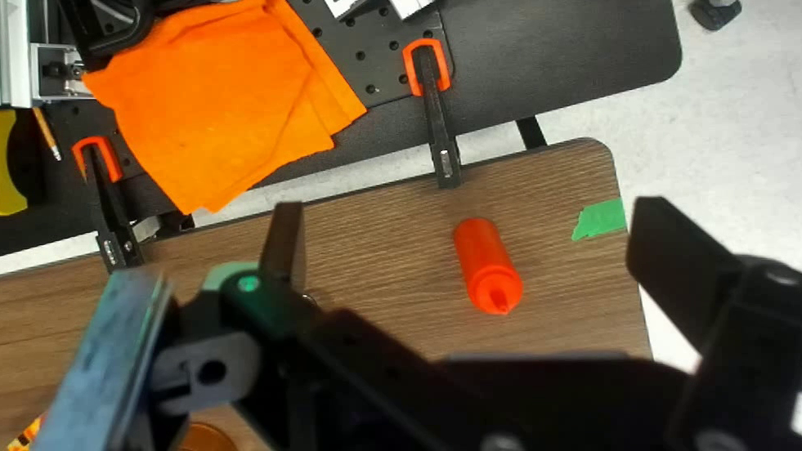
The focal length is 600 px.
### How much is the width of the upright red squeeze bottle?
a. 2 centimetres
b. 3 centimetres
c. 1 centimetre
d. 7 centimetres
b. 3 centimetres

